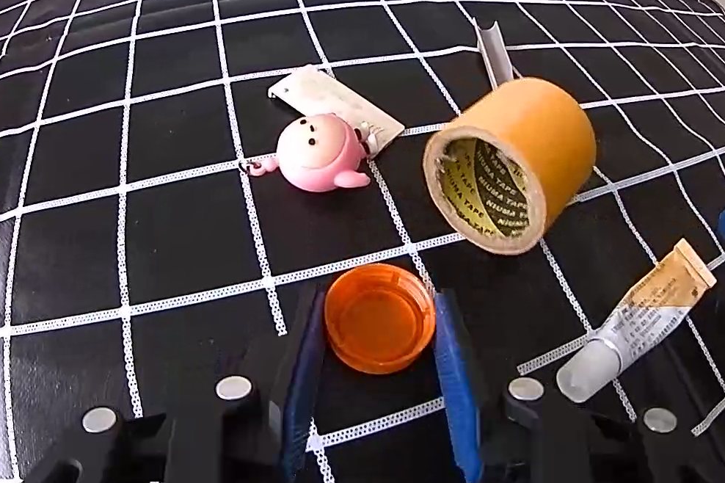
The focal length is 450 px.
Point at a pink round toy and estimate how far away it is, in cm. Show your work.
Pixel: (319, 152)
Endpoints: (301, 118), (311, 191)
Apparent size = √((311 − 301)² + (191 − 118)²) = 74 px
Real size ≈ 2.5 cm
Distance from the camera = focal length × real size / apparent size = 450 × 2.5 / 74 = 15.2 cm
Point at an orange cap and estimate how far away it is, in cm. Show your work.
Pixel: (380, 311)
Endpoints: (379, 263), (379, 373)
Apparent size = 373 − 263 = 110 px
Real size ≈ 3.0 cm
Distance from the camera = focal length × real size / apparent size = 450 × 3.0 / 110 = 12.3 cm
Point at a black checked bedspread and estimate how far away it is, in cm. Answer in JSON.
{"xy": [45, 224], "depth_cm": 13.5}
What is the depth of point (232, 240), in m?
0.144
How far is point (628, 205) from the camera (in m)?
0.173
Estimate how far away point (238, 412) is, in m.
0.071
